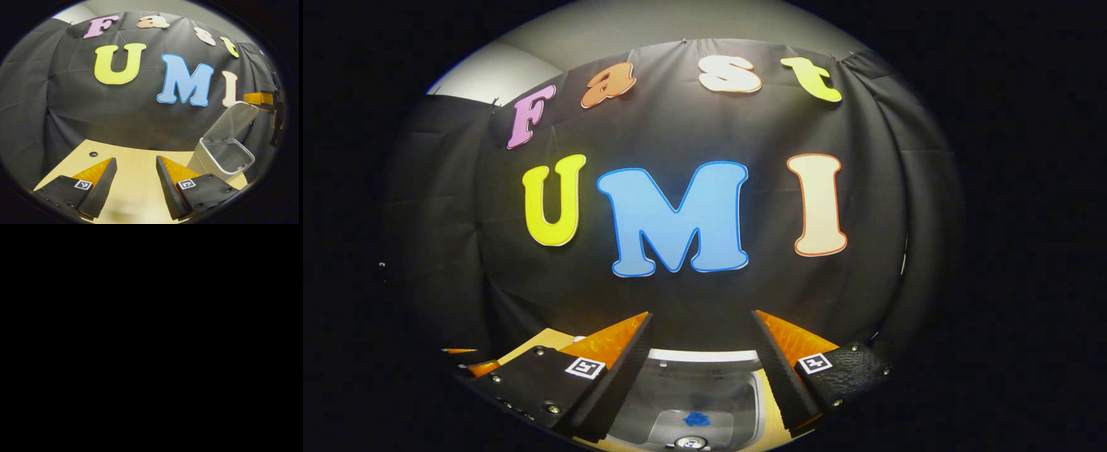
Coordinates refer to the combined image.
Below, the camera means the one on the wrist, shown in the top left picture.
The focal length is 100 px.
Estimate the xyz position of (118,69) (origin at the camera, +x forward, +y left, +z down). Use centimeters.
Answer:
(51.3, 17.3, -28.2)

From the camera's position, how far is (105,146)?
63.2 centimetres

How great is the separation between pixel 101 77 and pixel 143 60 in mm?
273

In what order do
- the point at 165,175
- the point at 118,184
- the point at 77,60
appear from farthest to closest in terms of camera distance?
1. the point at 77,60
2. the point at 118,184
3. the point at 165,175

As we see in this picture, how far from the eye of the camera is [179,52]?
0.502 m

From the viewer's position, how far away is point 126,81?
527 mm

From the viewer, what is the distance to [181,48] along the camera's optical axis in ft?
1.631

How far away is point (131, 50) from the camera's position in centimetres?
49.2

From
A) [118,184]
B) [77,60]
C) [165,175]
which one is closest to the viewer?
[165,175]

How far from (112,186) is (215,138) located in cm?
51.2

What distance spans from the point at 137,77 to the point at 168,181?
549 mm

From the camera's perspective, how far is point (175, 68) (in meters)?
0.517

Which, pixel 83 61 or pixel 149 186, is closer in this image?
pixel 149 186

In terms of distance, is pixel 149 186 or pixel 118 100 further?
pixel 118 100

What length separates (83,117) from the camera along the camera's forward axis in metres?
0.564

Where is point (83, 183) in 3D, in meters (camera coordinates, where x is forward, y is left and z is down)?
(0.053, 0.057, 0.076)

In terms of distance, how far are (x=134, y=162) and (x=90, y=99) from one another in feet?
1.717

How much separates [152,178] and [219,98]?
2.296 feet

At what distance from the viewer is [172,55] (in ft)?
1.653

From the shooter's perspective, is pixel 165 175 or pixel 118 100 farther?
pixel 118 100

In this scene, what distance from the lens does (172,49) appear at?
1.631 feet

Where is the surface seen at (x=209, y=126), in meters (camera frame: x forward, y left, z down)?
(0.612, -0.436, 0.110)

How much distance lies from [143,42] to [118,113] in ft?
1.774
